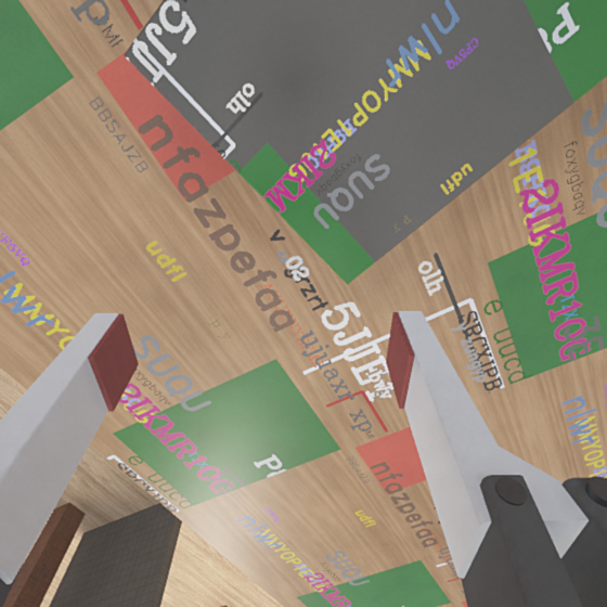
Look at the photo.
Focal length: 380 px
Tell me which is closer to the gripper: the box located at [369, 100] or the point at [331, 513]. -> The answer is the box located at [369, 100].
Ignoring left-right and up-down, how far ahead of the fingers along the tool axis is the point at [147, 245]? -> Something like 75 mm.
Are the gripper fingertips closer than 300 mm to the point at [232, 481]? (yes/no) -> Yes
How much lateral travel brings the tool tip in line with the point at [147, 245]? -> That's 59 mm to the left.
